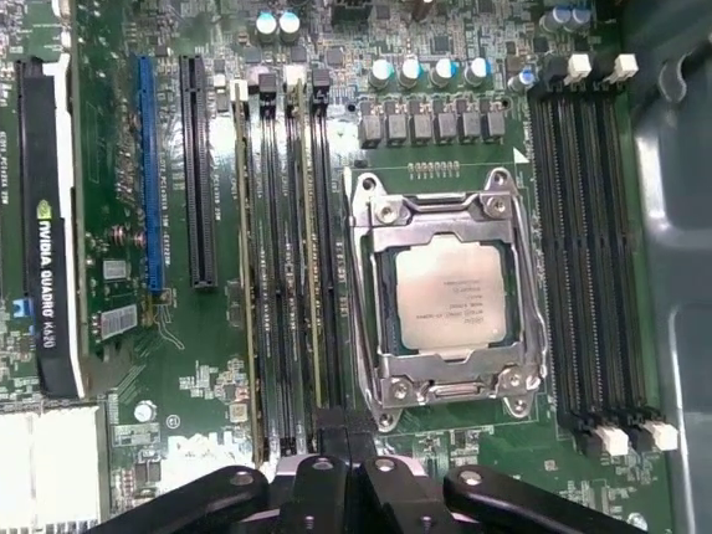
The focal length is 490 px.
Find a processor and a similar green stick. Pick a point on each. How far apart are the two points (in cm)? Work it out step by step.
Processor: pixel (451, 292), depth ≈ 19.4 cm
Similar green stick: pixel (249, 261), depth ≈ 19.3 cm
Difference in the image plane ≈ 8.0 cm
Depth difference = 19.4 - 19.3 = 0.1 cm
Distance = √(difference in the image plane² + depth difference²) = √(8.0² + 0.1²) = 8.0 cm
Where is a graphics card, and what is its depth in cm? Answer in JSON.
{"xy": [47, 224], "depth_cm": 12.2}
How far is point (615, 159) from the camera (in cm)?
20.7
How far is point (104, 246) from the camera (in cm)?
13.5
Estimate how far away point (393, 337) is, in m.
0.193
